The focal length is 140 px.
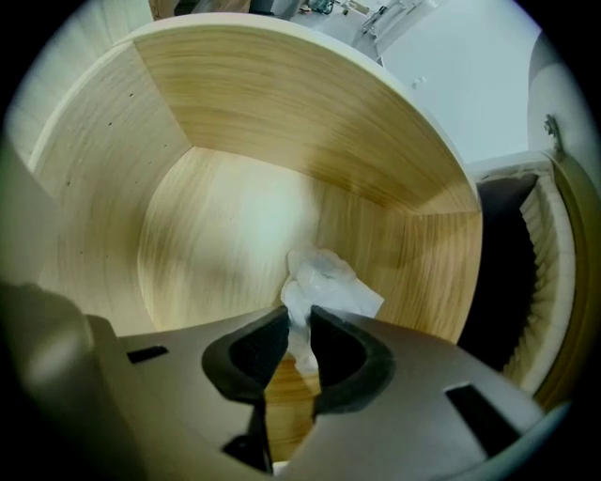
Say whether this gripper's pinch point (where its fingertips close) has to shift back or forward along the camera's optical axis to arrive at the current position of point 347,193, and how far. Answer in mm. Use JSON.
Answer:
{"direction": "forward", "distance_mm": 34}

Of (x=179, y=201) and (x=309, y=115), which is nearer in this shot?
(x=309, y=115)

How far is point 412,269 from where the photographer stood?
146mm

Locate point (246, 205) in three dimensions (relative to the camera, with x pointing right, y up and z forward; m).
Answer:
(-0.045, 0.027, 0.112)

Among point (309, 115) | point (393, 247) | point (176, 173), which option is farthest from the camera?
point (393, 247)

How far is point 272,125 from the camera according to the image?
71mm

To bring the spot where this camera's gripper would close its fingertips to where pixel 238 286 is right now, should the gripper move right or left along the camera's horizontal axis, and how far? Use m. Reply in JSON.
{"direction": "left", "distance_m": 0.045}

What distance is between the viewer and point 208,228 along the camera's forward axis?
0.104m

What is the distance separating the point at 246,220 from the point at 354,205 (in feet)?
0.355

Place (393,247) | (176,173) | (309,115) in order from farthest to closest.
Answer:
(393,247), (176,173), (309,115)

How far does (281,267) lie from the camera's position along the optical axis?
12.3cm

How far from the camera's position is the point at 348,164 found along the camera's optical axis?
3.85 inches

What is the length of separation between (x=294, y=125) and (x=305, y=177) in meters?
0.059

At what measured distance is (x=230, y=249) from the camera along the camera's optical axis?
11.0 cm

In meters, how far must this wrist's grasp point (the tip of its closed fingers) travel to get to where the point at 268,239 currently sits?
0.057

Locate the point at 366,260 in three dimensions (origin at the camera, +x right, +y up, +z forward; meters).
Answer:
(0.075, -0.025, 0.150)

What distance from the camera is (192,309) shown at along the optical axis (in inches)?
3.96

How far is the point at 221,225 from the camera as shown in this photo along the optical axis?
0.351 feet

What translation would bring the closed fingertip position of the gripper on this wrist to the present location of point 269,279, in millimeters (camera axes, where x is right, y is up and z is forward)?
(-19, 17, 14)

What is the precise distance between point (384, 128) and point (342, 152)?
34 mm

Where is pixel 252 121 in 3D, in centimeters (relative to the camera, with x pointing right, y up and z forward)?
(-2.9, 7.1, 6.9)

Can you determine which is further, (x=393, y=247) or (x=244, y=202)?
(x=393, y=247)

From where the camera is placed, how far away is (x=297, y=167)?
0.388ft

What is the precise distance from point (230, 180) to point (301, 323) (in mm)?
134

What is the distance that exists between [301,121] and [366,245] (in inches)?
5.22

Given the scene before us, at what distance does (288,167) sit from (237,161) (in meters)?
0.046

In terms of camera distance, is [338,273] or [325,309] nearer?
[325,309]
